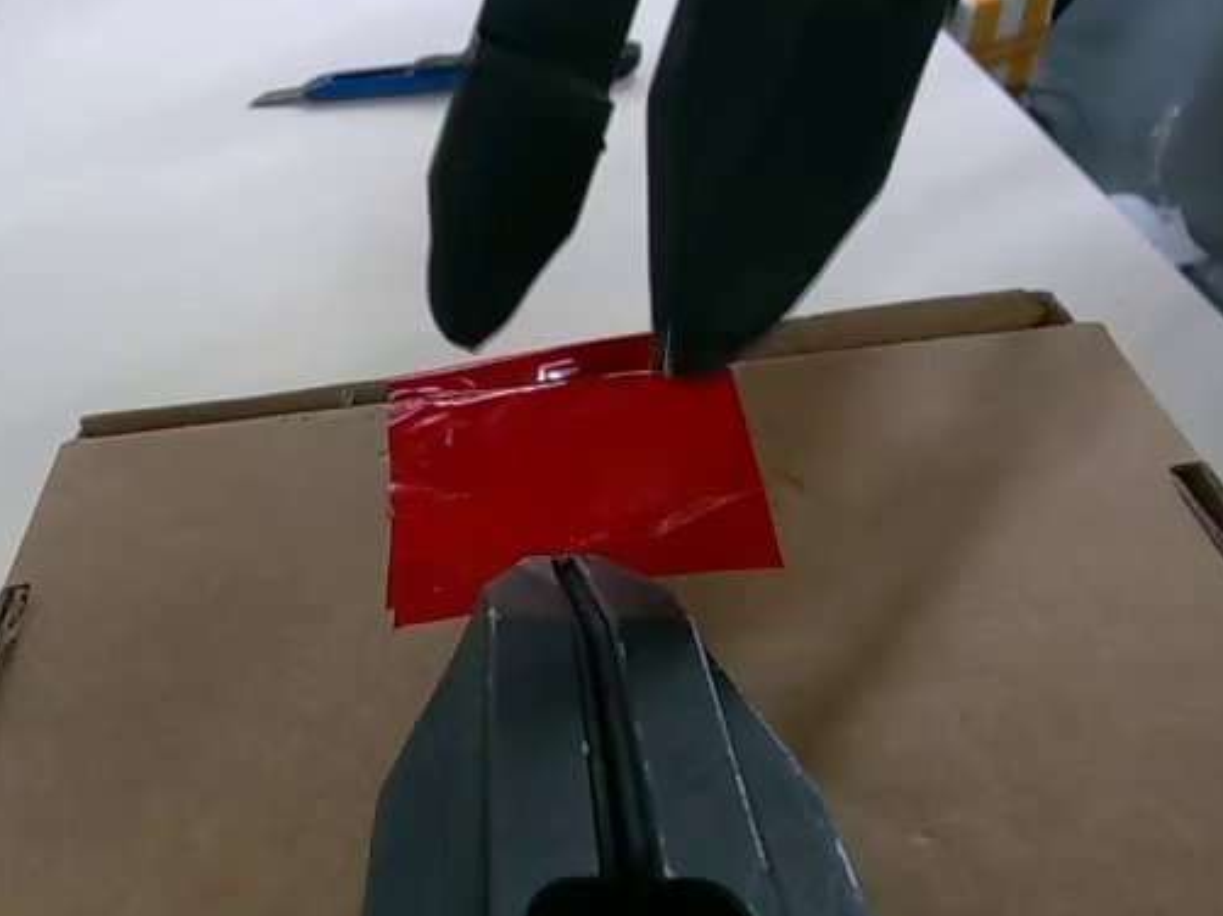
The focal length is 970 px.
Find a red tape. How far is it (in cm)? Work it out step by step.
Position in the image: (571, 464)
Edges: (389, 501), (752, 443)
Span in pixels = sqrt((752 - 389)^2 + (501 - 443)^2) = 368 px
Physical span: about 4.6 cm
Depth = focal length * physical span / span in pixels = 970 * 4.6 / 368 = 12.1 cm
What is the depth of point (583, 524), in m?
0.115
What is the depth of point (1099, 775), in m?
0.086
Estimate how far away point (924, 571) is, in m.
0.104
